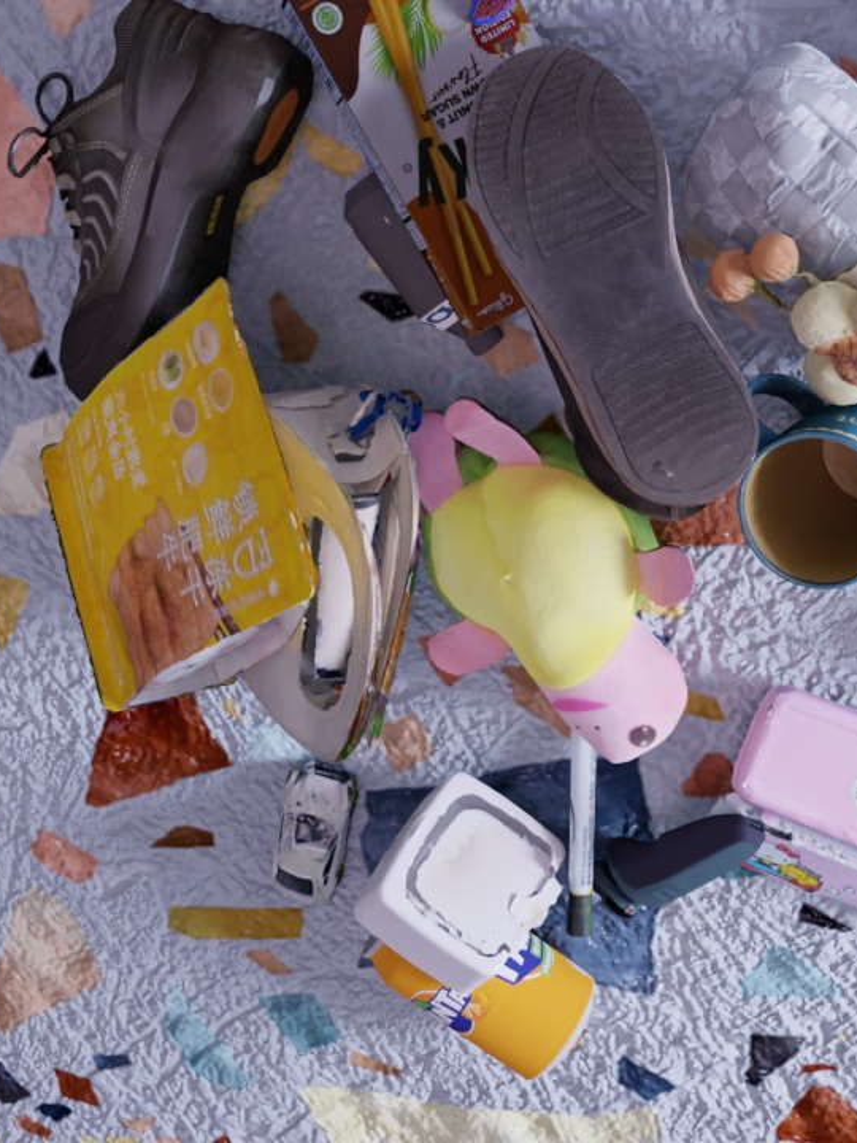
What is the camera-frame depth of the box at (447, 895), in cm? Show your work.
Opposite edges: (521, 808), (410, 964)
Real size across the view ≈ 11.7 cm
Apparent size = sqrt((521 - 410)^2 + (964 - 808)^2) = 191 px
Focal length ≈ 1460 px
Depth = focal length * real size / apparent size = 1460 * 11.7 / 191 = 89.4 cm
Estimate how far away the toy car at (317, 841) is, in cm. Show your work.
Opposite edges: (328, 763), (300, 900)
Real size across the view ≈ 9.3 cm
Apparent size = sqrt((328 - 300)^2 + (900 - 763)^2) = 140 px
Depth = focal length * real size / apparent size = 1460 * 9.3 / 140 = 97.0 cm
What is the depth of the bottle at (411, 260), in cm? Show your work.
Opposite edges: (349, 189), (482, 355)
Real size across the view ≈ 11.5 cm
Apparent size = sqrt((482 - 349)^2 + (355 - 189)^2) = 213 px
Depth = focal length * real size / apparent size = 1460 * 11.5 / 213 = 78.8 cm
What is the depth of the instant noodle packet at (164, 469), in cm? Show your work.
Opposite edges: (136, 347), (227, 683)
Real size across the view ≈ 18.1 cm
Apparent size = sqrt((227 - 136)^2 + (683 - 347)^2) = 348 px
Depth = focal length * real size / apparent size = 1460 * 18.1 / 348 = 75.9 cm
